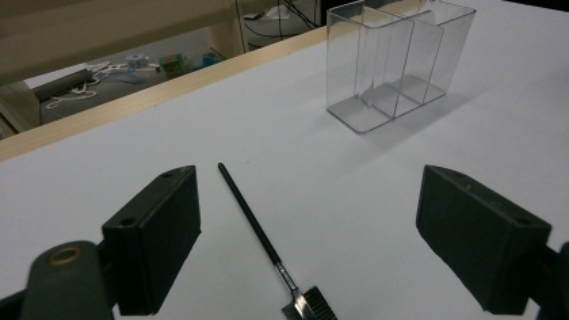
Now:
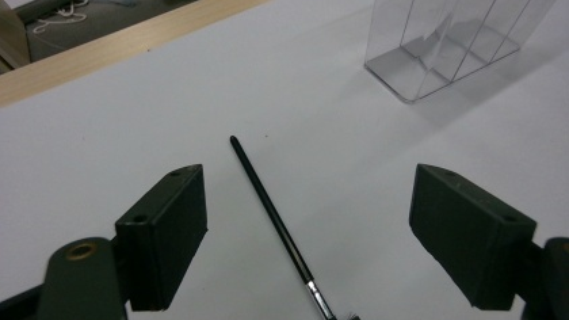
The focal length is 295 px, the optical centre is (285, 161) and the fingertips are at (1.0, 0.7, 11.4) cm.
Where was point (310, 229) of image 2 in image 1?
[281, 226]
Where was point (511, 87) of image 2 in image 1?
[440, 120]
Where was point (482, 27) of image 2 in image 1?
[413, 78]
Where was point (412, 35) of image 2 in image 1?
[361, 87]
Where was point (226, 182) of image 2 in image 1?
[215, 197]
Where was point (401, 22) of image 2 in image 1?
[352, 77]
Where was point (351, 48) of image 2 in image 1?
[316, 98]
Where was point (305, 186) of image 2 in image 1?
[278, 196]
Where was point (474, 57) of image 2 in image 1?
[411, 100]
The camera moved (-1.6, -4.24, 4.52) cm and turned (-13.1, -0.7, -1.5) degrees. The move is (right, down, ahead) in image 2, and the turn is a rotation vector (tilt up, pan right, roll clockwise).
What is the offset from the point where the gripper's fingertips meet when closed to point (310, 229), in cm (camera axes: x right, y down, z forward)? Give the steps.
Same point in image 1: (281, 226)
Lens distortion: small
With the camera's turn undone = (281, 226) rotated by (13.1, 0.7, 1.5) degrees = (284, 157)
Parallax in y = 157 - 229 = -72 px
Pixels from centre = 157 - 161 = -4 px
Depth = (focal length × move down - pixels from centre × move ahead) / parallax = (295 × (-4.24) - (-4) × 4.52) / (-72) = (-1250.8 - (-18.08)) / (-72) = -1232.72 / (-72) = 17.1 cm
Right of the camera = (x - centre x) × depth / focal length = (310 - 285) × 17.1 / 295 = 1.4 cm
Down from the camera = (y - centre y) × depth / focal length = (229 - 161) × 17.1 / 295 = 3.9 cm
Offset = (right, down, depth) - fingertips = (1.4, 3.9, 17.1) - (1.0, 0.7, 11.4) = (0.4, 3.2, 5.7) cm
Between the fingers? no
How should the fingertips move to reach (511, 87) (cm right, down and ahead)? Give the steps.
Same point in image 1: (440, 120)
Lens distortion: small
With the camera's turn undone = (440, 120) rotated by (13.1, 0.7, 1.5) degrees = (456, 52)
Parallax in x = 456 - 511 = -55 px
Pixels from centre = 456 - 285 = 171 px
Depth = (focal length × move right - pixels from centre × move ahead) / parallax = (295 × (-1.6) - 171 × 4.52) / (-55) = (-472 - 772.92) / (-55) = -1244.92 / (-55) = 22.6 cm
Right of the camera ≈ 17.5 cm
Down from the camera ≈ -5.7 cm
Offset = (right, down, depth) - fingertips = (17.5, -5.7, 22.6) - (1.0, 0.7, 11.4) = (16.5, -6.4, 11.2) cm
Between the fingers? no
